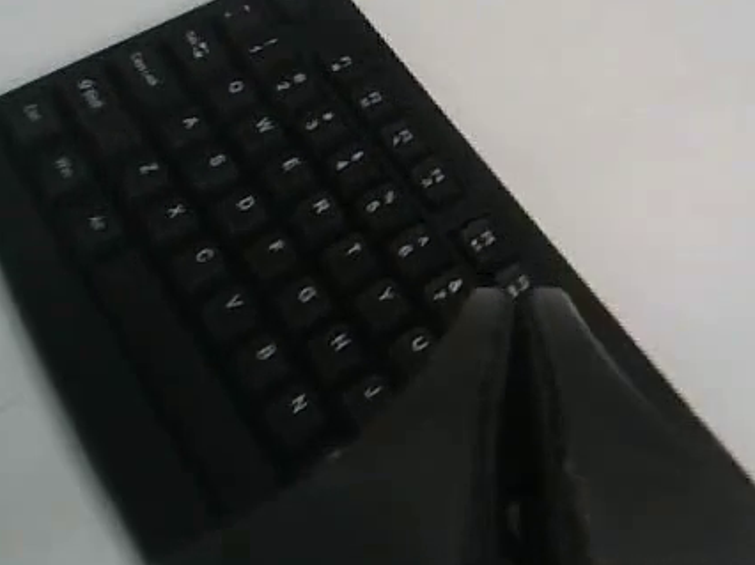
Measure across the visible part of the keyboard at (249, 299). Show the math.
True size ≈ 14.4 cm
Opposite edges: (55, 387), (501, 187)
Apparent size = sqrt((501 - 55)^2 + (387 - 187)^2) = 489 px
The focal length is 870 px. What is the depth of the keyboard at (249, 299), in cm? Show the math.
Distance = focal length * true size / apparent size = 870 * 14.4 / 489 = 25.6 cm
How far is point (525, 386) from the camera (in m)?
0.10
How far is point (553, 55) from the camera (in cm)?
34.3
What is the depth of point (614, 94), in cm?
33.7
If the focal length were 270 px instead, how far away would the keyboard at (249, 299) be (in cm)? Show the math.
Distance = focal length * true size / apparent size = 270 * 14.4 / 489 = 8.0 cm
